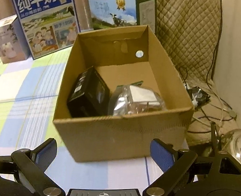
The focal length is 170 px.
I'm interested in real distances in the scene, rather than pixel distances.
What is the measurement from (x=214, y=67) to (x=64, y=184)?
0.959 m

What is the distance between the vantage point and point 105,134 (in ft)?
0.860

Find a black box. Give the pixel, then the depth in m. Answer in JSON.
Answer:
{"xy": [89, 93], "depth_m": 0.324}

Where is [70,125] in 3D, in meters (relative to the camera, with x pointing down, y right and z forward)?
(0.039, -0.071, 0.244)

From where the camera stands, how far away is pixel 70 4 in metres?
0.569

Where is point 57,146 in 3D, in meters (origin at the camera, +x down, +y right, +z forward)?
(0.106, -0.135, 0.356)

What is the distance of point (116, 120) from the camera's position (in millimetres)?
243

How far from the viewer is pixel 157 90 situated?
1.515 feet

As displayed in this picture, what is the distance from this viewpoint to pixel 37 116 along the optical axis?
42.3 cm

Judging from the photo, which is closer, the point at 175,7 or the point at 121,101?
the point at 121,101

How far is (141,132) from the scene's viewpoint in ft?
0.868

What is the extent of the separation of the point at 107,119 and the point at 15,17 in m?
0.620

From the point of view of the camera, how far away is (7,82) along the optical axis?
545 mm

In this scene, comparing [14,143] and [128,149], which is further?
[14,143]

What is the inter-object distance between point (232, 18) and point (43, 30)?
84.3 cm

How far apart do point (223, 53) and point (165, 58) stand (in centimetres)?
66.3

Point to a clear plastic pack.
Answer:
(137, 101)

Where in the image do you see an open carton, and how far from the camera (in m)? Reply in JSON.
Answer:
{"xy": [123, 131], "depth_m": 0.261}

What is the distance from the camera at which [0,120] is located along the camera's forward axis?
41.7 cm

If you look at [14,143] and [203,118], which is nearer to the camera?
[14,143]
